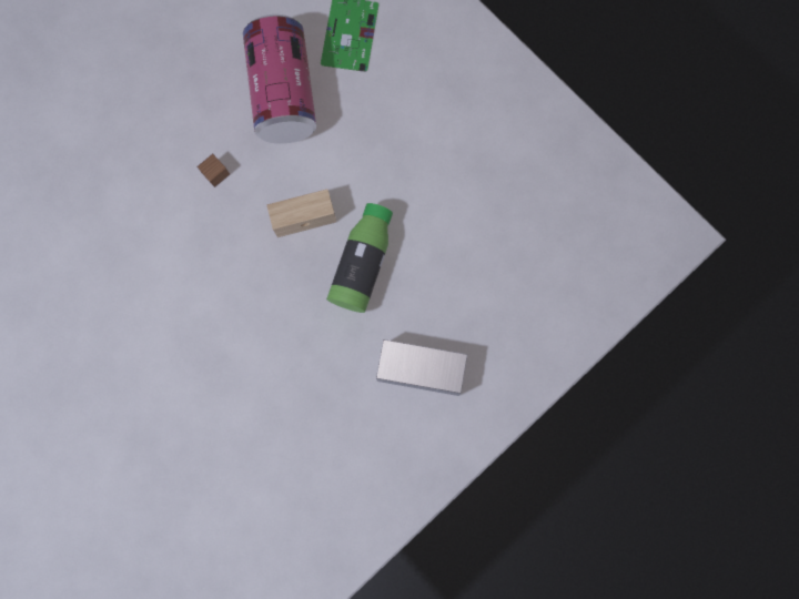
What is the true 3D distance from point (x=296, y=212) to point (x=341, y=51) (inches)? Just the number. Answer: 8.1
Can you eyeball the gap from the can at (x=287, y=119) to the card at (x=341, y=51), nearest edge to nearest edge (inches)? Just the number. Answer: 0.9
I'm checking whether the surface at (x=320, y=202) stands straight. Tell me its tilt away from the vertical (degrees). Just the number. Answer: 90
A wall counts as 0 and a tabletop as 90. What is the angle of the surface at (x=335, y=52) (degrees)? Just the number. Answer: 90
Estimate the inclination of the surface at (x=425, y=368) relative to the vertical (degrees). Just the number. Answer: 90
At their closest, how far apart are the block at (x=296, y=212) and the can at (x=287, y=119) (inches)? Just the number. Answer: 2.7
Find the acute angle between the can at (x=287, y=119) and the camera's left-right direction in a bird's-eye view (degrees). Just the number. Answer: 82
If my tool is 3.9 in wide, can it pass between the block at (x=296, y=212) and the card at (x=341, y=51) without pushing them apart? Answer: yes
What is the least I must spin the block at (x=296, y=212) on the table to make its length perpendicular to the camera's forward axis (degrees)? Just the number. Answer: 15
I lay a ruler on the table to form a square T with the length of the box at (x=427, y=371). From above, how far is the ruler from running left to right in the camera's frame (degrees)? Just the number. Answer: 76
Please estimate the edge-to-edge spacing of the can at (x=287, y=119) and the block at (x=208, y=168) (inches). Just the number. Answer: 1.9
